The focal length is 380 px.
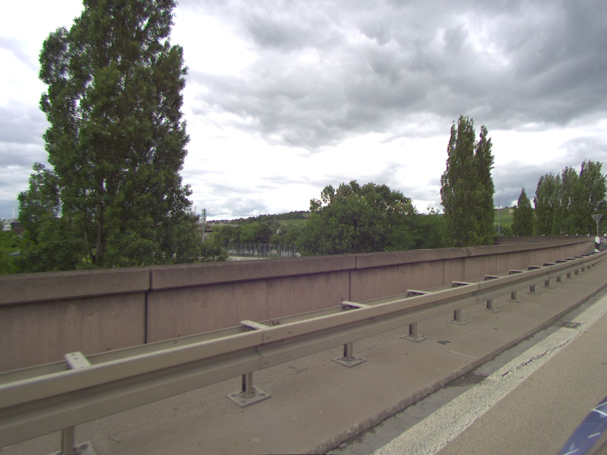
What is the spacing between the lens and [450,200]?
43.0 metres

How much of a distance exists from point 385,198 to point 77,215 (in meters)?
45.9

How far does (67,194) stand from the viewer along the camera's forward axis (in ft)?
43.3

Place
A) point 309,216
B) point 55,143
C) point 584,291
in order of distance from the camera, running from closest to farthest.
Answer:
point 584,291
point 55,143
point 309,216

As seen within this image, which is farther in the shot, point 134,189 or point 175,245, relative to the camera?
point 175,245

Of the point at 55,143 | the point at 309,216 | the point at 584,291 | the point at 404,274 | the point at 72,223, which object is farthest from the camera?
the point at 309,216

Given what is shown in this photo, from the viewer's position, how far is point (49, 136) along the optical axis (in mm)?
13694

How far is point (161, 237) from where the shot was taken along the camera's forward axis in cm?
1437

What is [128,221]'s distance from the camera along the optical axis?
43.6 feet

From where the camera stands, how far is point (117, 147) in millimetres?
13335

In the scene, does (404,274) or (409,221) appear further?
(409,221)

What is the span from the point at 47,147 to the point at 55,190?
4.87ft

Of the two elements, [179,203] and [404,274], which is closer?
[404,274]

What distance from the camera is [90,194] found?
520 inches

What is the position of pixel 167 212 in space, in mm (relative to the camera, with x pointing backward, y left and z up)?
(-16651, 6019, 649)

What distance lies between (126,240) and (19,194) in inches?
184

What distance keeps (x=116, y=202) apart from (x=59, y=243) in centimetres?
223

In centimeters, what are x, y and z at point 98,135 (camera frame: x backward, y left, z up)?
(-1382, 754, 326)

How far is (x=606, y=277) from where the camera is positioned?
1145 cm

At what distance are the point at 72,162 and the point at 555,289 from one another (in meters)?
14.9

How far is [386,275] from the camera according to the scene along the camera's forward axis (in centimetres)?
629

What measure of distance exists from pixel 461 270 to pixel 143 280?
1205cm

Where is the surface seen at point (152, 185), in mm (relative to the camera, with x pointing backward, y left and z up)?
(-13658, 5464, 1478)
